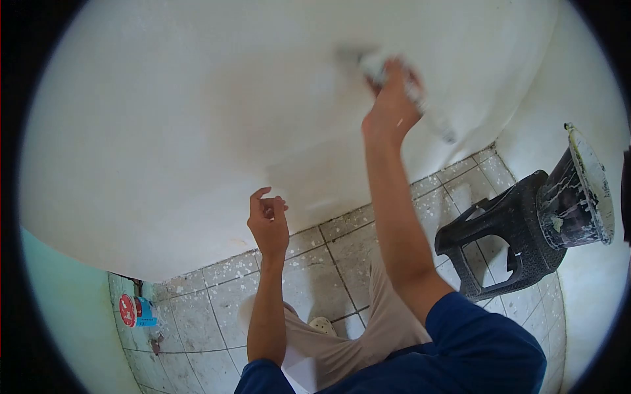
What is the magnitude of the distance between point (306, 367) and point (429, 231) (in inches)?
28.14

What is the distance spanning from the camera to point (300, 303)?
0.700 meters

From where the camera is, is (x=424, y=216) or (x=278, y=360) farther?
(x=424, y=216)

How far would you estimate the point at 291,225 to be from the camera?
78.7 cm

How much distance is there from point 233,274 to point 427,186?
3.197ft

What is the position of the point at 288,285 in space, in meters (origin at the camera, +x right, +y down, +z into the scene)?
(-0.163, 0.360, 0.740)

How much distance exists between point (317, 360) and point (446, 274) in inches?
25.28

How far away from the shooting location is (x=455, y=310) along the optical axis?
180 millimetres

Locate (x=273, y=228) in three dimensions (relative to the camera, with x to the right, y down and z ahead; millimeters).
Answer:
(-97, 57, 338)

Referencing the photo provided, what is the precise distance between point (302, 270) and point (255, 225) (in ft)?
1.622

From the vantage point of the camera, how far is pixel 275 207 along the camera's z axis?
0.350 metres

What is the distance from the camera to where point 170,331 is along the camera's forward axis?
621 millimetres

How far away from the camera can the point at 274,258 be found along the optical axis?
0.337 metres

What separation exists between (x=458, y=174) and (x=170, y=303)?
1.665m

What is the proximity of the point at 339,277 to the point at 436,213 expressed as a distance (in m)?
0.507

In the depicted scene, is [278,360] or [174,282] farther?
[174,282]

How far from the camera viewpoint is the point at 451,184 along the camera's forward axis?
0.867 meters

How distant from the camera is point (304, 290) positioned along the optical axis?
726 mm

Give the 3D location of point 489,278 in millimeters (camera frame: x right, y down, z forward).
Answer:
(729, 380, 647)

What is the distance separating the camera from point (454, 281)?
0.673 metres
